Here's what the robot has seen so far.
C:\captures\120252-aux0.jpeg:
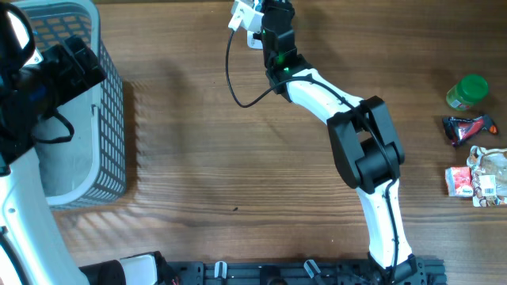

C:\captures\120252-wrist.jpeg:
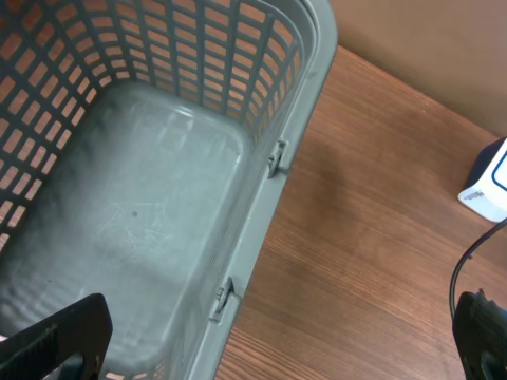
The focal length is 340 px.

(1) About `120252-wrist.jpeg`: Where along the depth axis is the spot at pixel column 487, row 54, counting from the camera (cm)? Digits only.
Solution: 48.5
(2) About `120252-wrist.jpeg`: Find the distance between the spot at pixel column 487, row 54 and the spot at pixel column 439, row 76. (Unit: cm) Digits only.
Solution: 8.7
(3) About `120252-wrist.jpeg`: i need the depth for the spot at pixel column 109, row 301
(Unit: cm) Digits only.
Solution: 46.3
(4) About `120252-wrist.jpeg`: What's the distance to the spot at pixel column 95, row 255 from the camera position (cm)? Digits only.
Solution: 47.6
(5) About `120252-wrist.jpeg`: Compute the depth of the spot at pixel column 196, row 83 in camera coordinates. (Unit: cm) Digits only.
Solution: 49.0
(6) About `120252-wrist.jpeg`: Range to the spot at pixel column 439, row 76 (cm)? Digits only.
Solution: 56.6
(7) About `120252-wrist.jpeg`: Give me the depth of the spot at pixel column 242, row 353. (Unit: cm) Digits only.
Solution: 46.7
